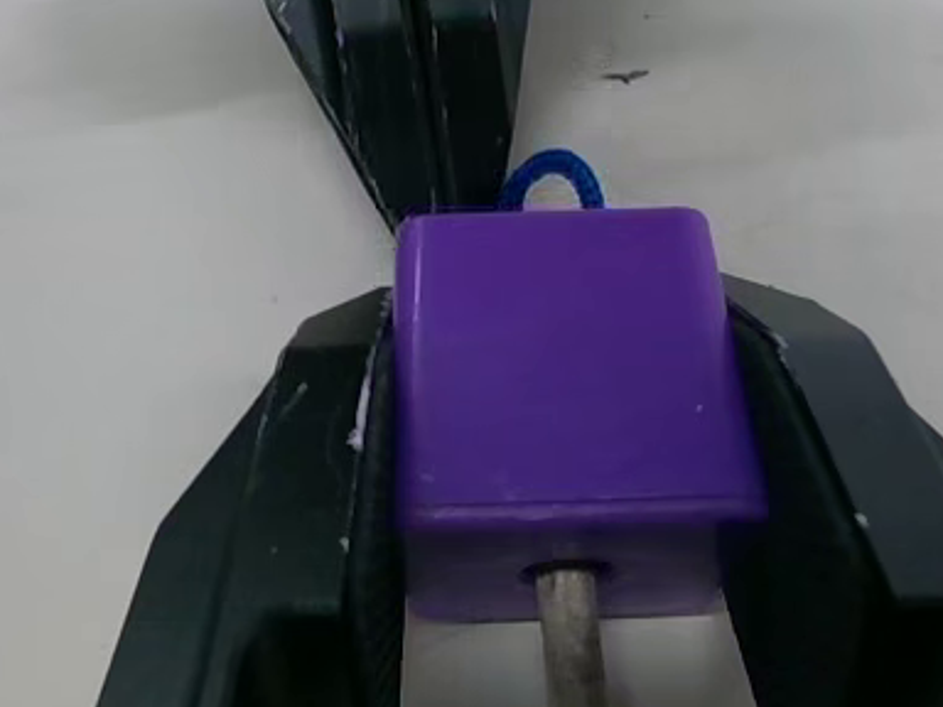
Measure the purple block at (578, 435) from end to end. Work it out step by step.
True size ≈ 3.0 cm
Edge pixels: (571, 213), (582, 561)
Size in pixels = √((582 - 571)² + (561 - 213)²) = 348 px
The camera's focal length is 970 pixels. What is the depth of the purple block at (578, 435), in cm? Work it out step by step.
Distance from the camera = focal length × true size / size in pixels = 970 × 3.0 / 348 = 8.4 cm
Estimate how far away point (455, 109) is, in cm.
10.2
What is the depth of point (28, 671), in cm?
9.5
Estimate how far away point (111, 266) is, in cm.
11.9
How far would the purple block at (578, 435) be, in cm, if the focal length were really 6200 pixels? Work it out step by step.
Distance from the camera = focal length × true size / size in pixels = 6200 × 3.0 / 348 = 53.4 cm
